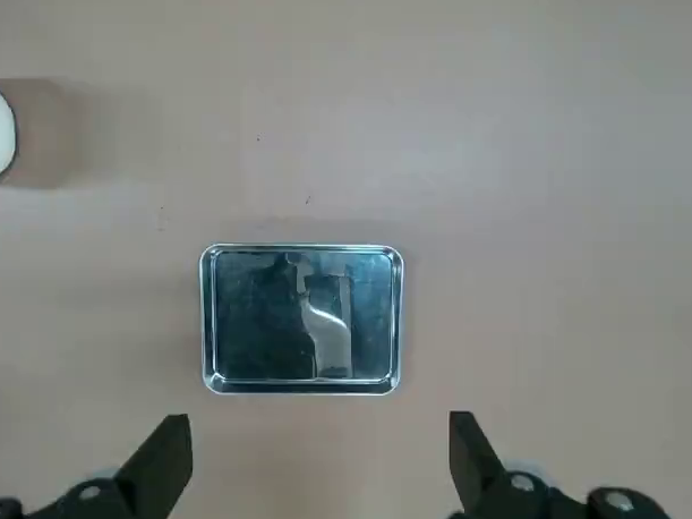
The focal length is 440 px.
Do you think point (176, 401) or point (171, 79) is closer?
point (171, 79)

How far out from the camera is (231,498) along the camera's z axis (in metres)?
0.623

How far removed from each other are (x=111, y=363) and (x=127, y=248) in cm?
16.0

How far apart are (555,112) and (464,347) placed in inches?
13.10

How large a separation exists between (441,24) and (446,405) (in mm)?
506

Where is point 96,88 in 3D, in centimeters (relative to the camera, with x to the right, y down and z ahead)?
(-31.7, -21.7, 55.5)

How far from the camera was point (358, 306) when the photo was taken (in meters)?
0.589

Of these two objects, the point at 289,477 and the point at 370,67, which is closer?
the point at 370,67

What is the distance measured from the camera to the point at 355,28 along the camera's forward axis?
0.552m

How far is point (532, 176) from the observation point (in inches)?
22.69

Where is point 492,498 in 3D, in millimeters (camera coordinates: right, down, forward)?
(31, 51, 92)

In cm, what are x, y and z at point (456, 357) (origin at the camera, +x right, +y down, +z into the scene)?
(15.3, 13.5, 60.4)

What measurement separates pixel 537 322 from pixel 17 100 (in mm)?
740

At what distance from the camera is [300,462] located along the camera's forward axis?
61.8cm

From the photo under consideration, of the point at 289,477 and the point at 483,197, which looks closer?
the point at 483,197

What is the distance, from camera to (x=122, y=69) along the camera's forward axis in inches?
21.77

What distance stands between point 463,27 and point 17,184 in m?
0.608

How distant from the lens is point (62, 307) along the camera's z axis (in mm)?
587

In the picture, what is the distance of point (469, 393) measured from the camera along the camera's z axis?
610 mm

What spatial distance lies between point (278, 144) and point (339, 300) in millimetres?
220

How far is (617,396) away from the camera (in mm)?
614
